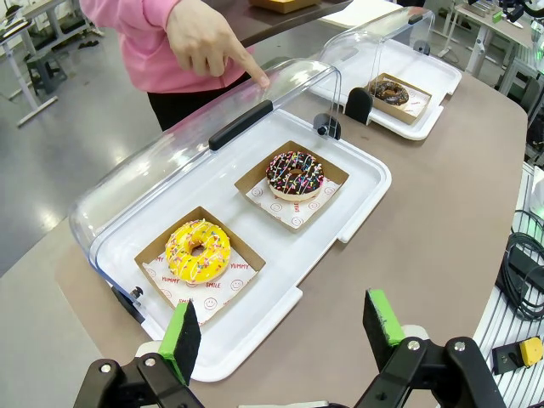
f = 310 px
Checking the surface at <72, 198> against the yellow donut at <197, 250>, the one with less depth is the yellow donut at <197, 250>.
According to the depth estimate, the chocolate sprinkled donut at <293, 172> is 0.5 meters from the camera.
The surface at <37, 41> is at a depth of 2.8 meters.
